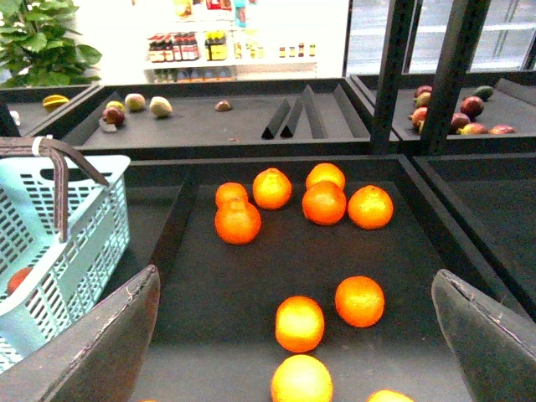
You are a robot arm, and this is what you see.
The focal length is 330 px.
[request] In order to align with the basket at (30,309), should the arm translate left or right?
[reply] Left.
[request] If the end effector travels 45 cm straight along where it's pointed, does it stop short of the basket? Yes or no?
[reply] No.
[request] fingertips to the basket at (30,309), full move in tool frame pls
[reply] 27.4 cm to the left / 21.5 cm down / 18.4 cm forward.
